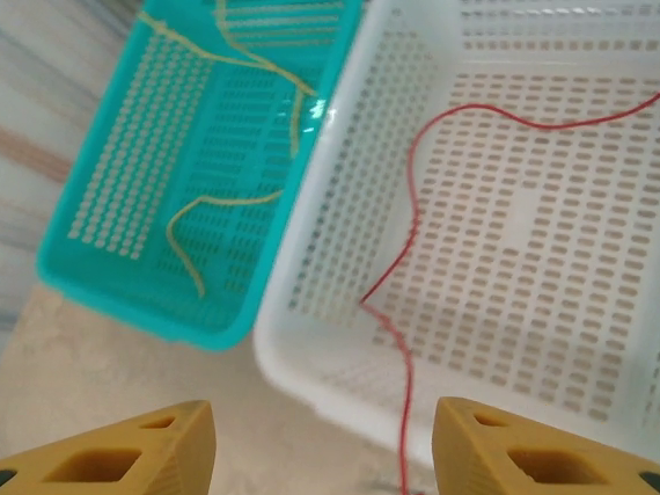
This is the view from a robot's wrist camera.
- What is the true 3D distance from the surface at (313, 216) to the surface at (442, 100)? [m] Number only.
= 0.18
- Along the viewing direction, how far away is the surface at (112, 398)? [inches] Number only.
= 19
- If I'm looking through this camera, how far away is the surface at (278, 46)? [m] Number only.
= 0.50
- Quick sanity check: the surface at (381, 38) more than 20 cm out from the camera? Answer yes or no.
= yes
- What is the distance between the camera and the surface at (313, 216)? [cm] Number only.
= 32
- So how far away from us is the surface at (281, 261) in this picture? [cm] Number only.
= 31
